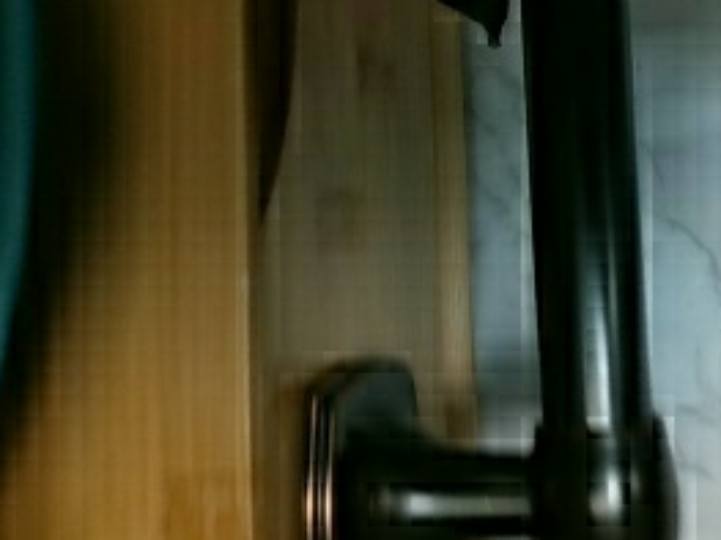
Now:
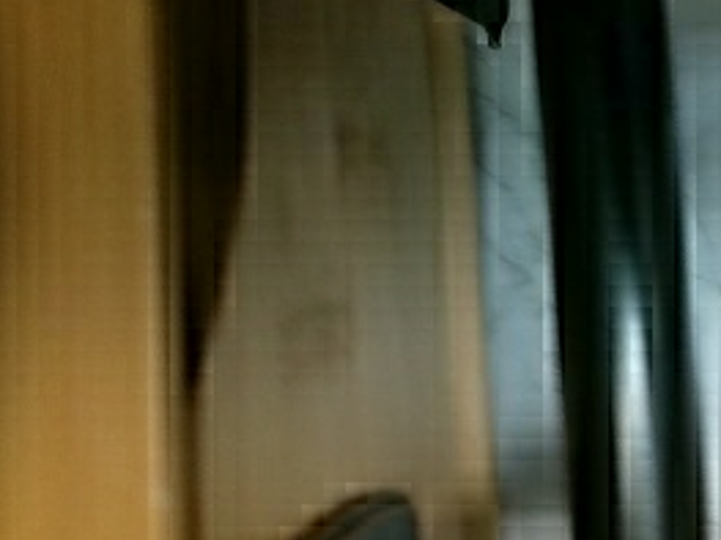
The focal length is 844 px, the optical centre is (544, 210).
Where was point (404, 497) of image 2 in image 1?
[404, 362]
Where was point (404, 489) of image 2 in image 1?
[403, 356]
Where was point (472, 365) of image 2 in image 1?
[456, 283]
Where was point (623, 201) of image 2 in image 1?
[582, 112]
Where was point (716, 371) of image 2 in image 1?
[664, 295]
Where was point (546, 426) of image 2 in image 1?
[518, 340]
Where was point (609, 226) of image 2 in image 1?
[571, 131]
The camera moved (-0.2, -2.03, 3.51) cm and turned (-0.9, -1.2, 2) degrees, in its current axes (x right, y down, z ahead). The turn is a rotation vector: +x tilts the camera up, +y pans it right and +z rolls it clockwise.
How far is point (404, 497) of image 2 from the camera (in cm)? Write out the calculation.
In image 1: (404, 362)
Lens distortion: small
Corrected for the turn = (404, 362) rotated by (0.9, 1.2, -2) degrees = (428, 352)
Disparity in y = 352 − 497 = -145 px
Pixels from centre = 352 − 210 = 142 px
Depth = (focal length × move down − pixels from centre × move ahead) / disparity = (844 × (-2.03) − 142 × 3.51) / (-145) = (-1713.32 − 498.42) / (-145) = -2211.74 / (-145) = 15.3 cm
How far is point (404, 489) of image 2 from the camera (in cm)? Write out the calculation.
In image 1: (403, 356)
Lens distortion: small
Corrected for the turn = (403, 356) rotated by (0.9, 1.2, -2) degrees = (426, 346)
Disparity in y = 346 − 489 = -143 px
Pixels from centre = 346 − 210 = 136 px
Depth = (focal length × move down − pixels from centre × move ahead) / disparity = (844 × (-2.03) − 136 × 3.51) / (-143) = (-1713.32 − 477.36) / (-143) = -2190.68 / (-143) = 15.3 cm
